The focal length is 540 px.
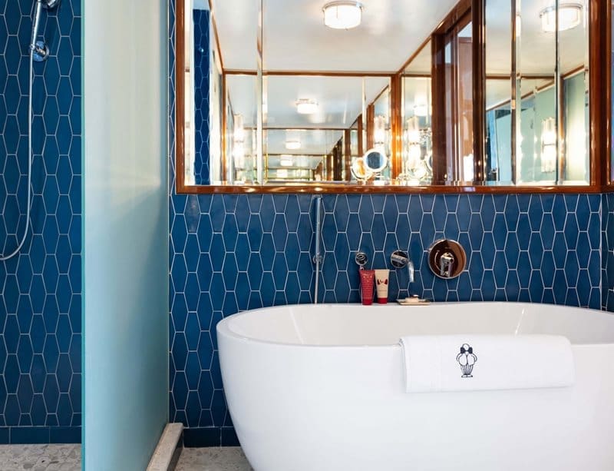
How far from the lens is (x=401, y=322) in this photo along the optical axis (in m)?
2.43

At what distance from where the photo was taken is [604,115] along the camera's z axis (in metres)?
2.61

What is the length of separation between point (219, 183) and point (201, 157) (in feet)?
0.50

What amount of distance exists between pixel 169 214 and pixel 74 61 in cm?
82

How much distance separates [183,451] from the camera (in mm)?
2457

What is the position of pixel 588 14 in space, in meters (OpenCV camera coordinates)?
(1.38, -1.08, 2.65)

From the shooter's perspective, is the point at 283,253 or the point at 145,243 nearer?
the point at 145,243

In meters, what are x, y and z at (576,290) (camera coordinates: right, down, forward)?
(1.30, 0.27, 2.63)

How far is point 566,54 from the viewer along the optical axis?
8.71 ft

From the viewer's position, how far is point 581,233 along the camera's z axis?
263 cm

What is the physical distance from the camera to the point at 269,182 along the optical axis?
8.29 feet

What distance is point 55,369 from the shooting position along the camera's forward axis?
8.20ft

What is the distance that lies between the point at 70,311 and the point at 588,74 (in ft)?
8.87

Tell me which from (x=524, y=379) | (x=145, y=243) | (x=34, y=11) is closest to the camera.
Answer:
(x=524, y=379)

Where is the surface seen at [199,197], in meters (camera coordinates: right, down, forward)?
(-0.50, -0.18, 2.51)

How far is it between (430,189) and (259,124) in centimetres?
86

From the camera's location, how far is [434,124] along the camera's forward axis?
259cm

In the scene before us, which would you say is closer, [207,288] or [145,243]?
[145,243]

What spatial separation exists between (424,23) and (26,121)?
191cm

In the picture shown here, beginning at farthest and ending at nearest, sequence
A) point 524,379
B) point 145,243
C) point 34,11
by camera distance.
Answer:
point 34,11
point 145,243
point 524,379

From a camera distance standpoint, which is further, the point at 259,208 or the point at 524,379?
the point at 259,208

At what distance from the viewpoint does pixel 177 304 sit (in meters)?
2.50

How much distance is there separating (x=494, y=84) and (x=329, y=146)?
866 mm
